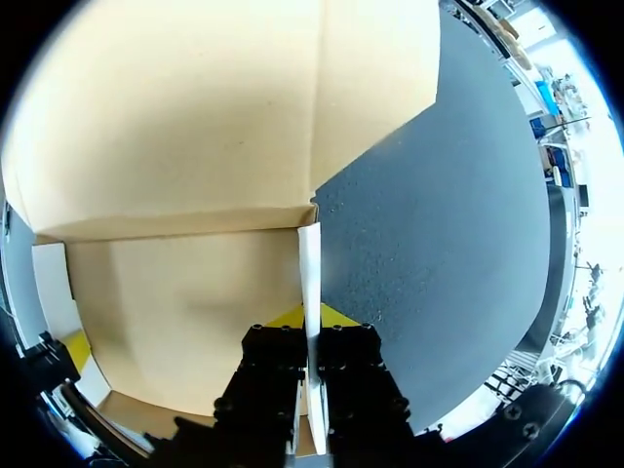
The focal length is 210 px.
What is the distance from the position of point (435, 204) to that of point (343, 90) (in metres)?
0.097

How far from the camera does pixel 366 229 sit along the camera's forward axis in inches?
4.47

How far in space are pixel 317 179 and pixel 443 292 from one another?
120mm

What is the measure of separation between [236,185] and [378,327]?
0.118 m

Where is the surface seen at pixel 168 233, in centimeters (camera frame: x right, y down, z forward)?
(-8.2, -0.1, 9.4)

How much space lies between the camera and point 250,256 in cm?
10.4

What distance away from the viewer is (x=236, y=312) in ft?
0.337

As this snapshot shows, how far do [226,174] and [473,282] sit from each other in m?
0.201

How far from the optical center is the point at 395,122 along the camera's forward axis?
116 millimetres

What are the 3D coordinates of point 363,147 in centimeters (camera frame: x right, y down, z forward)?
(2.9, -5.2, 11.3)

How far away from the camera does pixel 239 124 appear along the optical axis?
0.325 feet

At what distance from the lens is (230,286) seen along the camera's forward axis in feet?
0.337

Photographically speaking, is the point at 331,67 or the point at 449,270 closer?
the point at 331,67

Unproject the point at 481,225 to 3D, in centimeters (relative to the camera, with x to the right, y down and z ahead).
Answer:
(14.5, -0.8, 13.6)

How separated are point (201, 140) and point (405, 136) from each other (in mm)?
129

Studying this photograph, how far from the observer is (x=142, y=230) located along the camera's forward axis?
9.1 centimetres

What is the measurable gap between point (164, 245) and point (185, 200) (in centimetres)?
2.9

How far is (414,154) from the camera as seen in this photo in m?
0.120

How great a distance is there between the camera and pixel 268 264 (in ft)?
0.347

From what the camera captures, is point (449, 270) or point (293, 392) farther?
point (449, 270)

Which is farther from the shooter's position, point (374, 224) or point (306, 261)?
point (374, 224)

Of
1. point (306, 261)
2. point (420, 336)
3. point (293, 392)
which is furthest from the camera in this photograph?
point (420, 336)

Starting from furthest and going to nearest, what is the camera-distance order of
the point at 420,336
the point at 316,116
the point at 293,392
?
1. the point at 420,336
2. the point at 316,116
3. the point at 293,392
